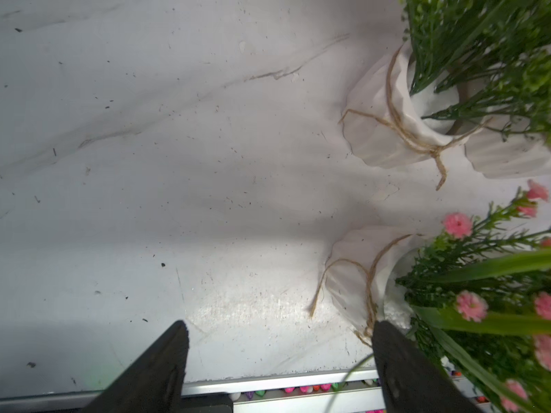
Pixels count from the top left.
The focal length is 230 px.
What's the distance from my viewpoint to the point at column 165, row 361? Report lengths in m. about 0.075 m
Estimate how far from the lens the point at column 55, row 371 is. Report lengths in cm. about 19.3 cm
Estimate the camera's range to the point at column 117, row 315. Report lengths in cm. about 20.0 cm
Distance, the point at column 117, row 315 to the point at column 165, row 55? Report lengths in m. about 0.213 m
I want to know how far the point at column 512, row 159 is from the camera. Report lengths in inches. about 8.7 in
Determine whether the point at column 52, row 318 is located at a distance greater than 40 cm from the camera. no
